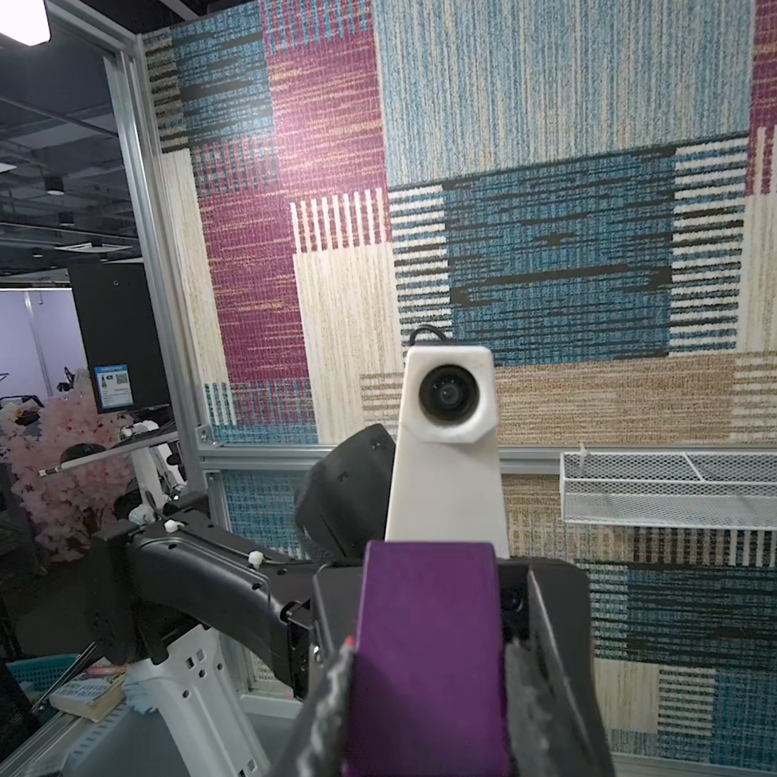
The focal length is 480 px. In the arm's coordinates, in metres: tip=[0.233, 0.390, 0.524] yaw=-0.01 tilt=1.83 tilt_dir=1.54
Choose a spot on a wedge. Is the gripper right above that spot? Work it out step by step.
Wedge: pixel (427, 657)
Going straight down, the gripper lands at: (420, 685)
Offset right in the picture: about 0.001 m
Offset up in the picture: about -0.001 m
Picture right, in the arm's axes = (cos(yaw), sin(yaw)) = (cos(-0.01), sin(-0.01)) = (1.000, -0.010)
Picture up, in the arm's axes = (-sin(yaw), cos(yaw)) = (0.010, 1.000)
Move = offset right * picture right + offset up * picture up = 0.001 * (1.000, -0.010) + (-0.001) * (0.010, 1.000) = (0.001, -0.001) m
Goal = tip + move = (0.233, 0.390) + (0.001, -0.001) = (0.234, 0.389) m
Distance to move = sqrt(0.001^2 + (-0.001)^2) = 0.001 m
Lined up (within 0.02 m)? 0.001 < 0.02, so yes
